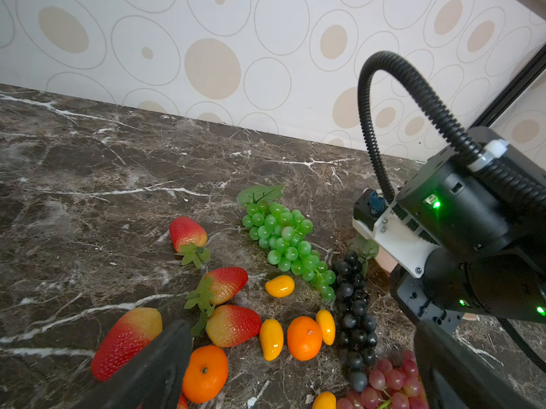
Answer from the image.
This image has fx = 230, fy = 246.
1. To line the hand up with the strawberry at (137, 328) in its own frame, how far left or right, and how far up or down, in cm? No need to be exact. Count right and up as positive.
[-15, -11]
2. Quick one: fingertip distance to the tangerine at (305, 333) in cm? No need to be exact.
19
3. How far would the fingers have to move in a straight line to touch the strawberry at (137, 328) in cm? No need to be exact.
21
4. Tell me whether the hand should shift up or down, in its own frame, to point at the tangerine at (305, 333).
down
